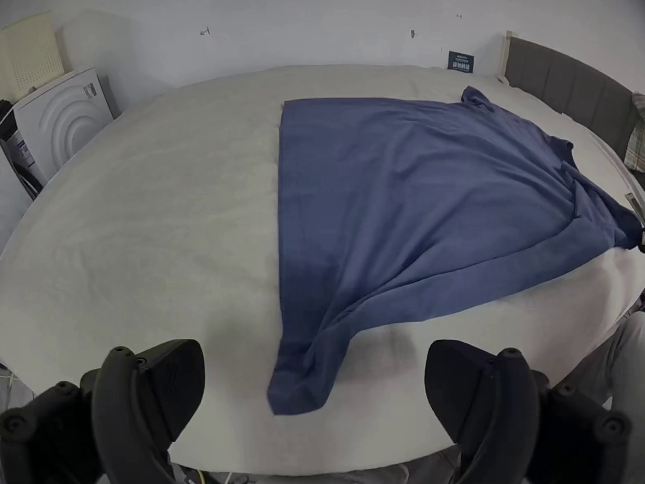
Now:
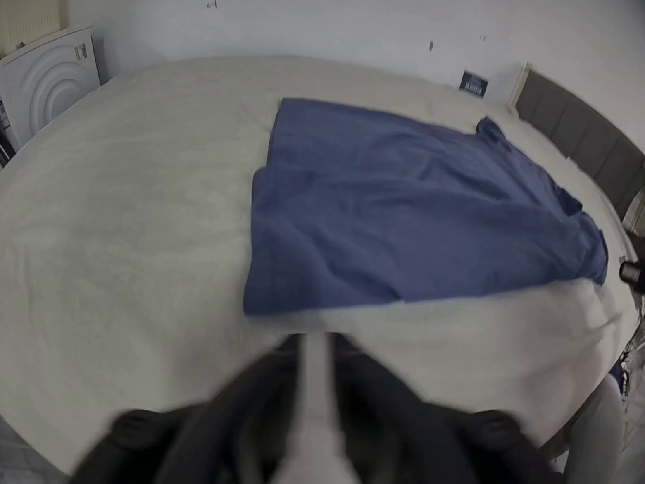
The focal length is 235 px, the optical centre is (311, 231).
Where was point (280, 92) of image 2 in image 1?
[281, 97]
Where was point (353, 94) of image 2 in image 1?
[344, 89]
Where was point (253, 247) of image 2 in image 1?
[277, 202]
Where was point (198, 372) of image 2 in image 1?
[242, 288]
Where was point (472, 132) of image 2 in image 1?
[457, 102]
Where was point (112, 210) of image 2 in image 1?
[159, 199]
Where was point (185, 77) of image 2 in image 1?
[195, 99]
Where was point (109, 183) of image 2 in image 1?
[152, 183]
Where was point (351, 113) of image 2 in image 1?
[343, 104]
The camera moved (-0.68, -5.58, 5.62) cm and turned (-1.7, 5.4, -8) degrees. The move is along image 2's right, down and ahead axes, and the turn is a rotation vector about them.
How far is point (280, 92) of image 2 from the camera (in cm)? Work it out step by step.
In image 1: (281, 97)
Lens distortion: too large to triangulate
Depth by eye ≈ 40.5 cm
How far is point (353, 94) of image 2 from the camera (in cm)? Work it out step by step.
In image 1: (344, 89)
Lens distortion: too large to triangulate
Depth by eye ≈ 44.4 cm
